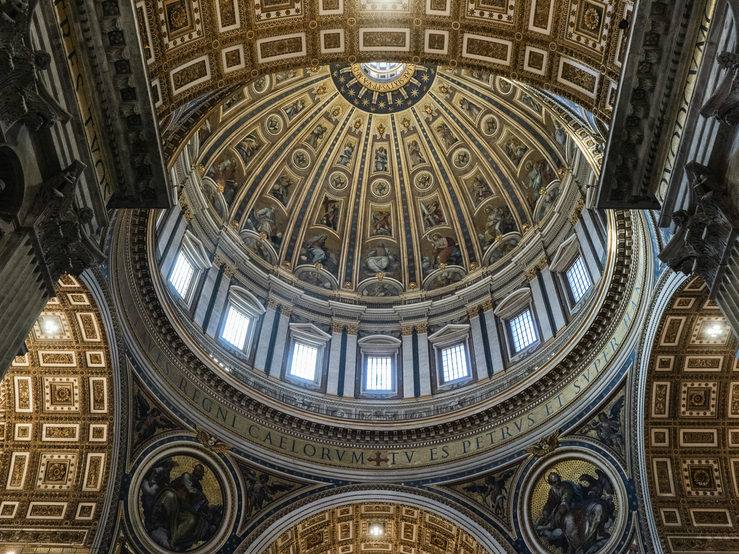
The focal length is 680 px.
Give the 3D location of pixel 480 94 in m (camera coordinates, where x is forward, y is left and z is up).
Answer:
(31.20, -5.11, 8.40)

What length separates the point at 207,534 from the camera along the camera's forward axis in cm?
2074

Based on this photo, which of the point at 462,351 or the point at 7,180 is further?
the point at 462,351

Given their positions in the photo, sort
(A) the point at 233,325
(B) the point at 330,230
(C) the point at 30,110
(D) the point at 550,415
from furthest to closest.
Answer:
1. (B) the point at 330,230
2. (A) the point at 233,325
3. (D) the point at 550,415
4. (C) the point at 30,110

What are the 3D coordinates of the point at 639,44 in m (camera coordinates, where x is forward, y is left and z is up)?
(12.13, -4.84, 4.17)

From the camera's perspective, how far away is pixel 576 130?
17805 mm

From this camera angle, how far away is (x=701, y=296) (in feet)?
56.8

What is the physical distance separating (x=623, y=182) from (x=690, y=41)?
2.94m

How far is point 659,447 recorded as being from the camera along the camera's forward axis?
62.3ft

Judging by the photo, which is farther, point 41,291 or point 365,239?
point 365,239

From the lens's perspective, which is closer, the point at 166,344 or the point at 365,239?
the point at 166,344

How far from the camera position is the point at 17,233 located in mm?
10565

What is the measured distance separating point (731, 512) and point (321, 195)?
22.0 meters

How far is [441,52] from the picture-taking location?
15338mm

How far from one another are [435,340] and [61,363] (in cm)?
1525

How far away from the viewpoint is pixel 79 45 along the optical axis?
11.8 m

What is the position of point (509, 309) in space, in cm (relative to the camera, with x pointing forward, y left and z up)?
(2767, -570, -133)

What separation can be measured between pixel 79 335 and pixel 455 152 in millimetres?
20362

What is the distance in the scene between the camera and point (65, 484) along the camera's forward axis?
1878 centimetres

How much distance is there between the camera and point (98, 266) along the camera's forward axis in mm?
17993

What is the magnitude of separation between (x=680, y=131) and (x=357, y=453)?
50.7ft

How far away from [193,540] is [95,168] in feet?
41.5

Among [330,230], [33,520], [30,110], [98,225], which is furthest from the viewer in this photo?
[330,230]
